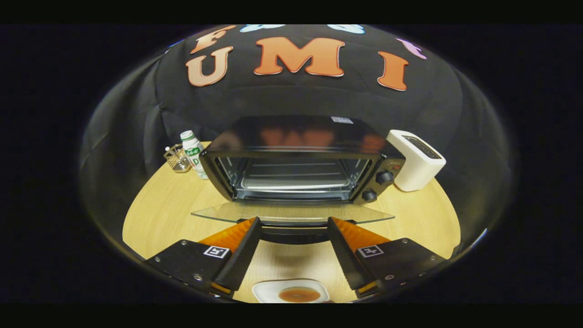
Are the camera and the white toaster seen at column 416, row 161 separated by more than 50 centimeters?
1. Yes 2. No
2. No
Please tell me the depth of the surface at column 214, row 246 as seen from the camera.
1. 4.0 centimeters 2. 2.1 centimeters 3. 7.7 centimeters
3. 7.7 centimeters
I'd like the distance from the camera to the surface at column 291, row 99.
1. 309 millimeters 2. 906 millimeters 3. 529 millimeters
3. 529 millimeters
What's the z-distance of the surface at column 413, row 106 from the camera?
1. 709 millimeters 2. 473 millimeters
2. 473 millimeters
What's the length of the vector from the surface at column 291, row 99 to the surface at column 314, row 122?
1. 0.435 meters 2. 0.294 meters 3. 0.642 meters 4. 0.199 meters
2. 0.294 meters
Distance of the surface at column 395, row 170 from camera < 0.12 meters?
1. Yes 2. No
2. No
